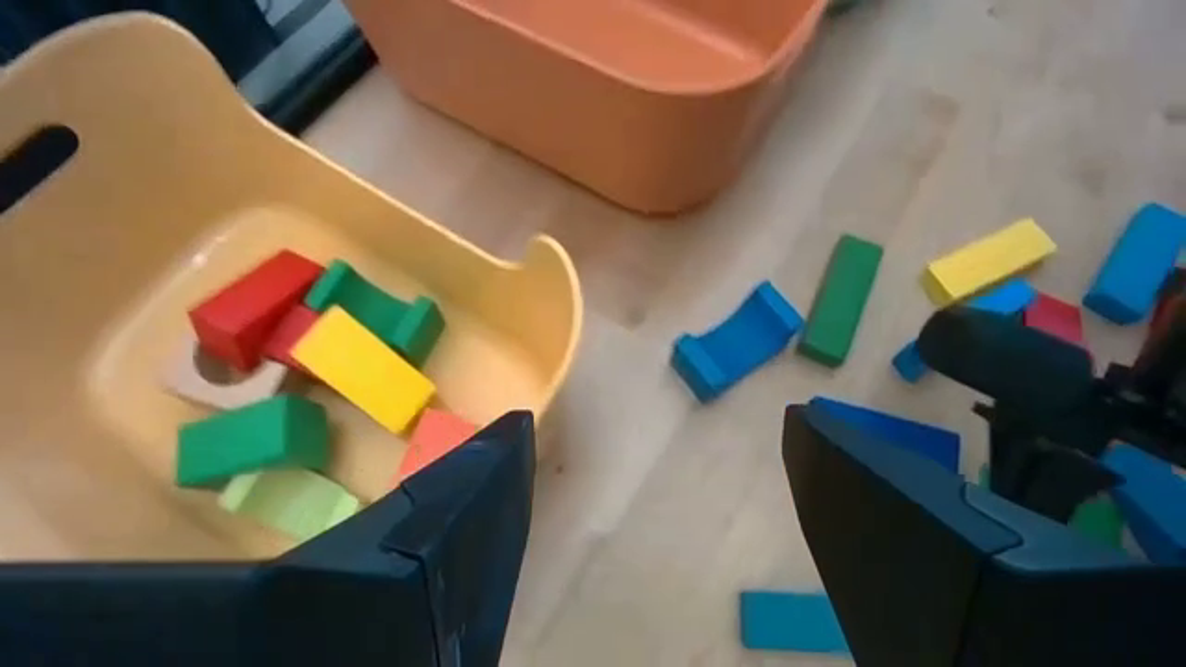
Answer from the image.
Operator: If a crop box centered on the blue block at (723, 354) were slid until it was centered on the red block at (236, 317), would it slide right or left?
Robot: Left.
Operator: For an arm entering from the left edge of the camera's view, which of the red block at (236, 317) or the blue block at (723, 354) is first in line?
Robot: The red block.
